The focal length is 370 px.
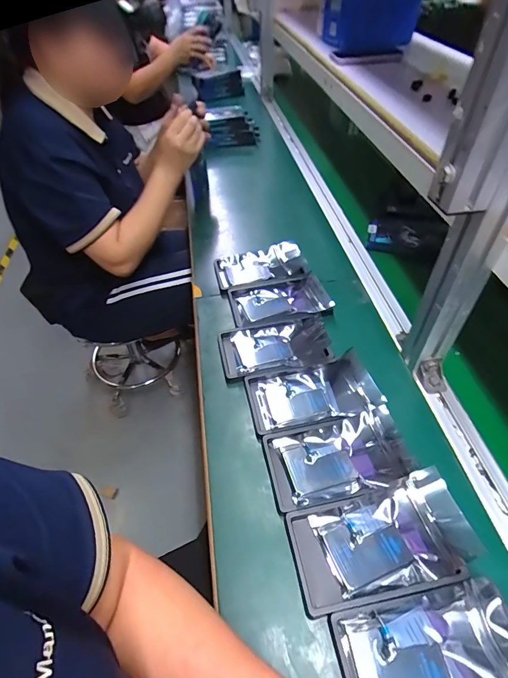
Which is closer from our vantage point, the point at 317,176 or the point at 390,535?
the point at 390,535

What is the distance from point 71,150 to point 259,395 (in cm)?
54.6

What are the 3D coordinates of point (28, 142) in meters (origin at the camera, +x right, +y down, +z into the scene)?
(-0.380, -0.330, 0.613)

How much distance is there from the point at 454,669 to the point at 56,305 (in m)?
0.986

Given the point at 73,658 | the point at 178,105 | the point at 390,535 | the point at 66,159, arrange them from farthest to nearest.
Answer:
the point at 178,105 → the point at 66,159 → the point at 390,535 → the point at 73,658

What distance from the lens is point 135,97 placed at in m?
1.423

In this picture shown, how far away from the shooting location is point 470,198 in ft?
1.131

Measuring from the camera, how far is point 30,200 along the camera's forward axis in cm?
71.1

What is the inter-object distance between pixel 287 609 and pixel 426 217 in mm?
737

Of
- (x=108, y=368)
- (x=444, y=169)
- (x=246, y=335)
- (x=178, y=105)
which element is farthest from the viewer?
(x=108, y=368)

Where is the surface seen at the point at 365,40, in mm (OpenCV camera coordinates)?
(253, -681, 844)

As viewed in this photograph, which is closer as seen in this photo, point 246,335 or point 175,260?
point 246,335

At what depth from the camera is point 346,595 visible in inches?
14.31

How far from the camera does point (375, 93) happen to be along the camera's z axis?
2.623 feet

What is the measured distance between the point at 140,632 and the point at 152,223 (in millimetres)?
699

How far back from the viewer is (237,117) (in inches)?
40.57

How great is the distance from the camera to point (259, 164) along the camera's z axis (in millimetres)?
1064

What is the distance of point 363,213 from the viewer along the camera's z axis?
109.3 centimetres

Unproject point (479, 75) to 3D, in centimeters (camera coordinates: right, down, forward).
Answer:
(17.4, -20.4, 28.8)

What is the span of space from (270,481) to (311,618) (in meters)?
0.130

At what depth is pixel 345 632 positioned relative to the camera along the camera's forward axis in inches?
13.70

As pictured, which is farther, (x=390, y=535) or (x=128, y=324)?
(x=128, y=324)

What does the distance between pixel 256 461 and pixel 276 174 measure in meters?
0.834
